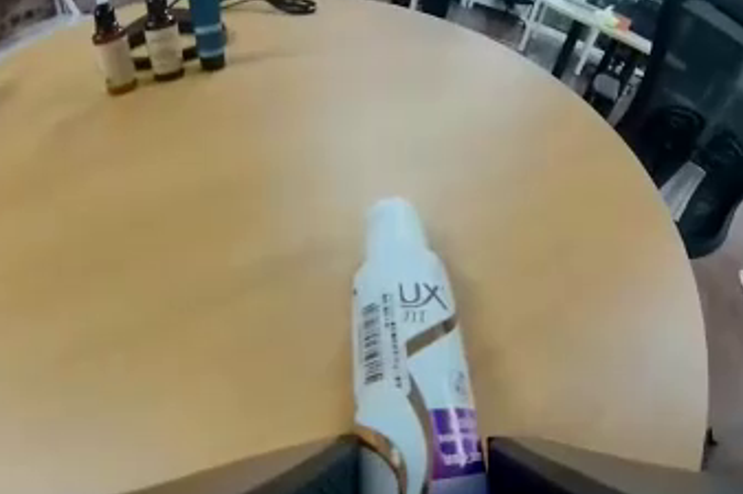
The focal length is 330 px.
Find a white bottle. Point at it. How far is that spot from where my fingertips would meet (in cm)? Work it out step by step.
Where the fingertips would meet: pixel (436, 420), depth ≈ 11.0 cm
White bottle: pixel (423, 488), depth ≈ 8.1 cm
Ahead = object depth - fingertip depth = 8.1 - 11.0 = -2.9 cm
Right of the fingertips ≈ -0.5 cm
Down from the fingertips ≈ 0.7 cm
Total distance = √(ahead² + right² + down²) = √((-2.9)² + (-0.5)² + 0.7²) = 3.0 cm
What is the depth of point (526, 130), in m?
0.30
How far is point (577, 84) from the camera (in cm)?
295.8
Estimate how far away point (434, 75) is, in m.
0.34
